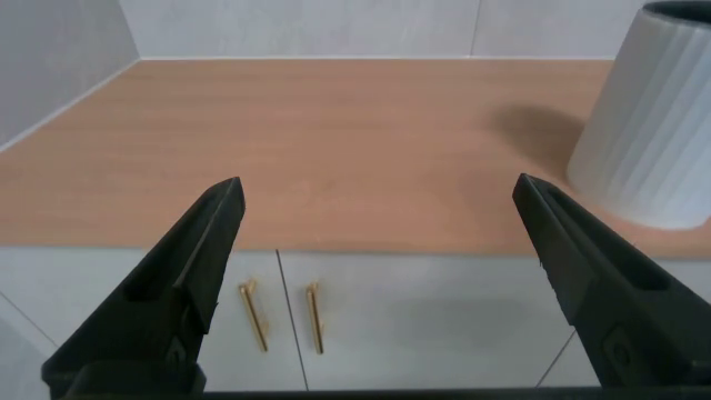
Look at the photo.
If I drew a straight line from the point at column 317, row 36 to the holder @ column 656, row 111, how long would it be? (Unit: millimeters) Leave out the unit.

673

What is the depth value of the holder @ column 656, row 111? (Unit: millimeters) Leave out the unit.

348

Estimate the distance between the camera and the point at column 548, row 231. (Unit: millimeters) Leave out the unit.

106

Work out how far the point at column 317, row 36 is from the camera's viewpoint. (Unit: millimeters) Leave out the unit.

819

